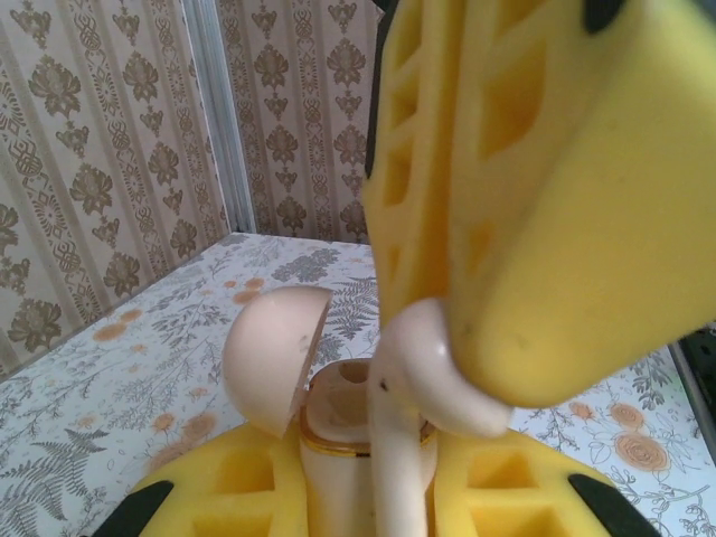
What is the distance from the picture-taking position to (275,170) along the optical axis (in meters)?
0.848

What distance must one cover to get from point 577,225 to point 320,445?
0.048 metres

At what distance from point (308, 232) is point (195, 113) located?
11.82 inches

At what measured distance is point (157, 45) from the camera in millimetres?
688

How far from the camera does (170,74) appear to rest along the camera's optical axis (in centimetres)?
72.1

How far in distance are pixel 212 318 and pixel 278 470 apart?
55.8cm

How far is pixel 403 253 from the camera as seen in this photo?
6.1 cm

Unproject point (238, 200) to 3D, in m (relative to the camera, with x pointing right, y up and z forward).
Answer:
(-0.251, 0.139, 0.888)

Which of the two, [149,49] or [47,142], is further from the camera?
[149,49]

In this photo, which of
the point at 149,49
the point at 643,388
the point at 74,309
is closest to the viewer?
the point at 643,388

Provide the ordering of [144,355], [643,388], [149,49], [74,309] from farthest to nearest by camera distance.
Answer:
[149,49] → [74,309] → [144,355] → [643,388]

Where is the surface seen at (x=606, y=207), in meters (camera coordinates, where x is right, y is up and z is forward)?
(0.021, 0.005, 0.037)

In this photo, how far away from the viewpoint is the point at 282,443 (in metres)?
0.071

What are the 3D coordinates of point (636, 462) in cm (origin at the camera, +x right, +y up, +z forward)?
(22.5, -15.9, 35.4)

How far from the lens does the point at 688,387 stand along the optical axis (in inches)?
16.62

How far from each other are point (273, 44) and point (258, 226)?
13.99 inches

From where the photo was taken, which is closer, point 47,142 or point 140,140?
point 47,142

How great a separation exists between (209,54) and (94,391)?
591mm

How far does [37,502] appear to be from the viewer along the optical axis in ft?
1.163

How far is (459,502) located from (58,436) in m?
0.487

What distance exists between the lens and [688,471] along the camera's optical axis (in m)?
0.344

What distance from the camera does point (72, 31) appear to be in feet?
1.851

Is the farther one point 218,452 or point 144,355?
point 144,355
